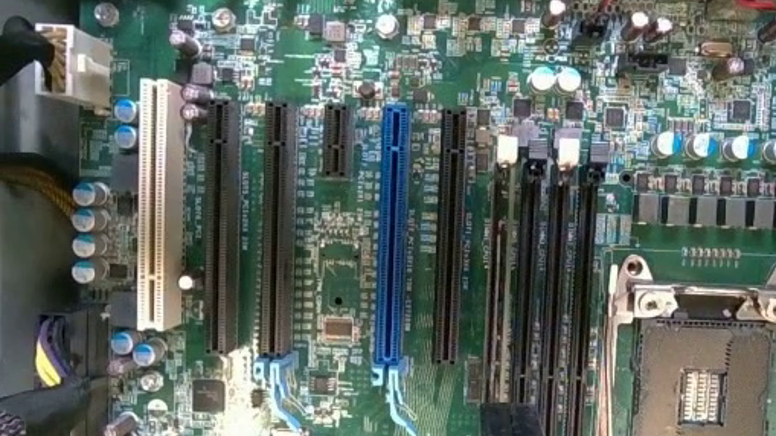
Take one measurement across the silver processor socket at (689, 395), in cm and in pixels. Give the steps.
True size ≈ 4.7 cm
Opposite edges: (639, 392), (763, 400)
Size in pixels = √((763 - 639)² + (400 - 392)²) = 124 px
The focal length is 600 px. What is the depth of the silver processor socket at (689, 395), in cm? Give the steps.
Depth = focal length · true size / size in pixels = 600 · 4.7 / 124 = 22.7 cm
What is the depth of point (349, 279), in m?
0.22
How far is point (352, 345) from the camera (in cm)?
21.9
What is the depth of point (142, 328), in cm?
20.3
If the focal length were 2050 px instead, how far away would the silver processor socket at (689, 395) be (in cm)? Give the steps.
Depth = focal length · true size / size in pixels = 2050 · 4.7 / 124 = 77.7 cm
